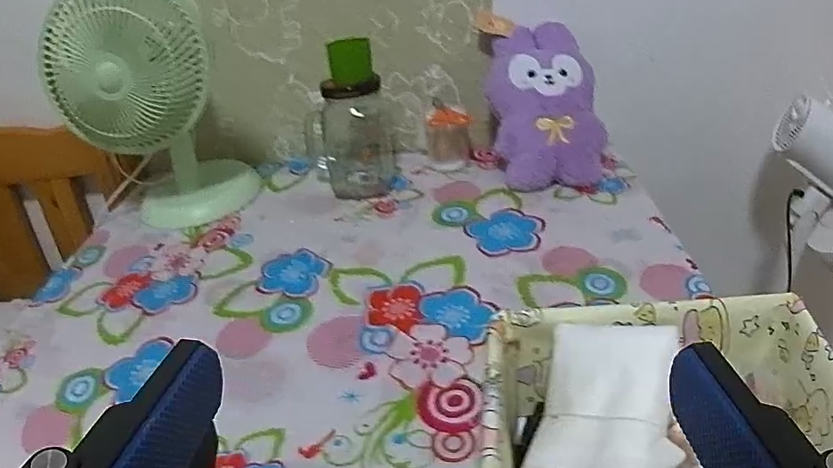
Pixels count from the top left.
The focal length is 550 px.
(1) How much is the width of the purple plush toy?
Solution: 12.8 centimeters.
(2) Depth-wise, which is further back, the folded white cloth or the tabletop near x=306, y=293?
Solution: The tabletop.
